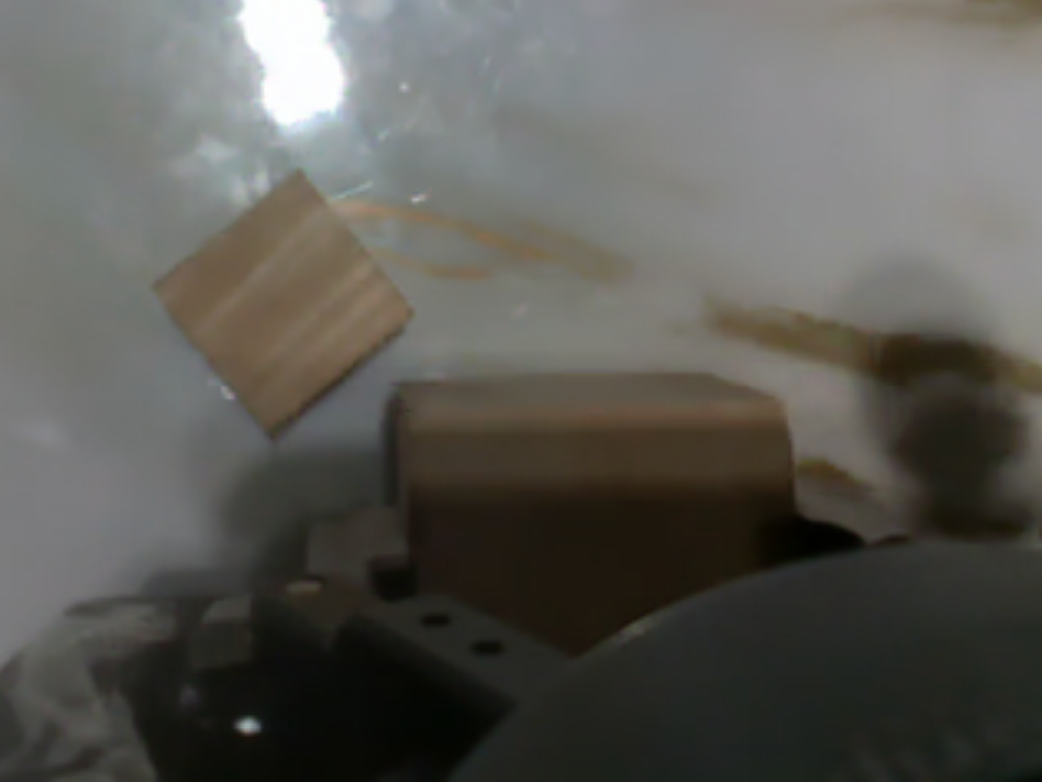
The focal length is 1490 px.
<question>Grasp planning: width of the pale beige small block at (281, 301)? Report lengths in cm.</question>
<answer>2.9</answer>
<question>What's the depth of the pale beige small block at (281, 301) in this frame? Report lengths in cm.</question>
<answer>23.2</answer>
